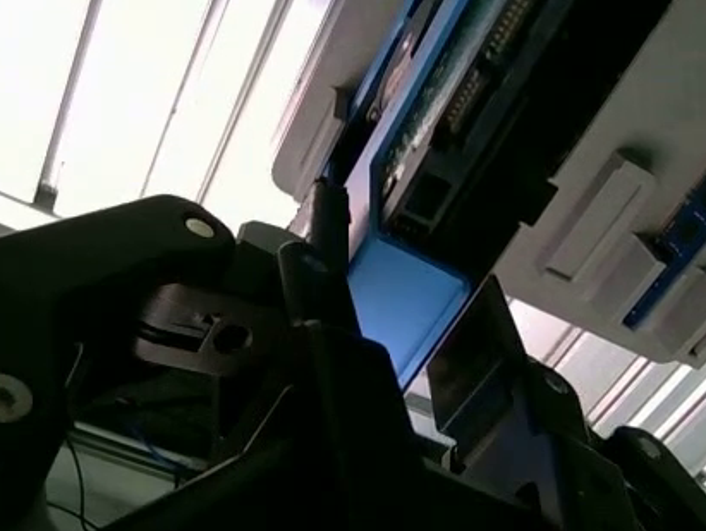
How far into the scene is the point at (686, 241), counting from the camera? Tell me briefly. 26.8 cm from the camera.
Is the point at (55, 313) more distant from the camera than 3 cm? yes
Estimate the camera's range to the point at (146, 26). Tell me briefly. Its depth is about 25.3 cm.
